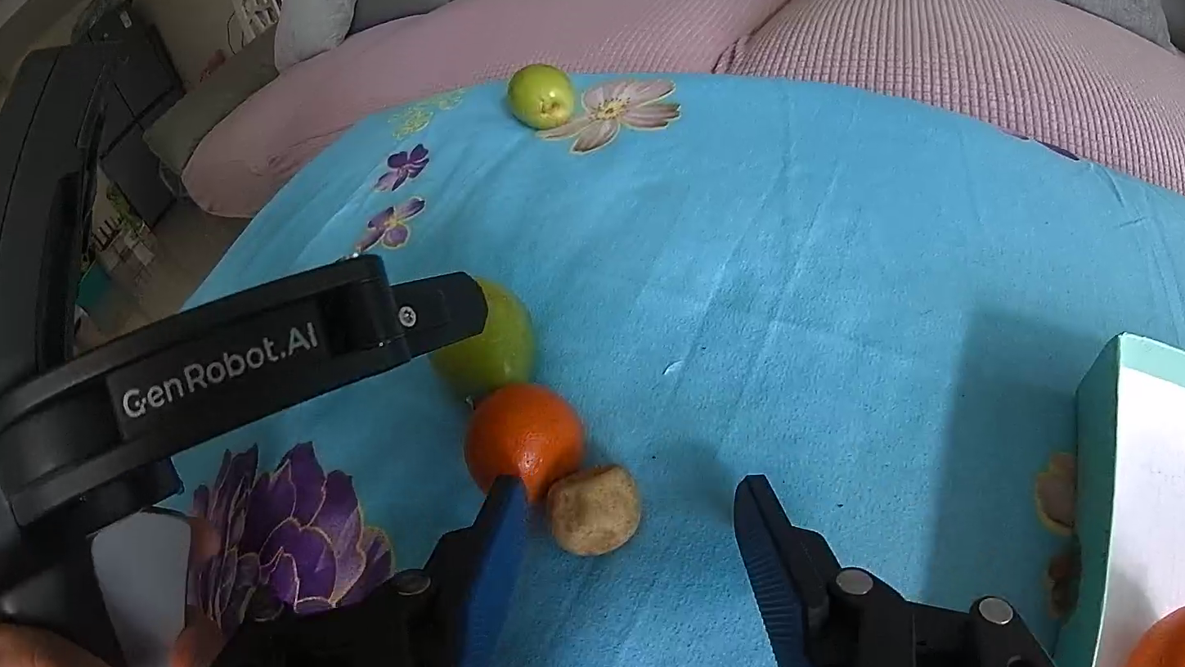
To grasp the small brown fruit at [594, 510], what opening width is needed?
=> Roughly 24 mm.
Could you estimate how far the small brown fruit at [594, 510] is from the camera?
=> Roughly 121 mm.
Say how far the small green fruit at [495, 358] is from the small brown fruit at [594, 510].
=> Roughly 60 mm.
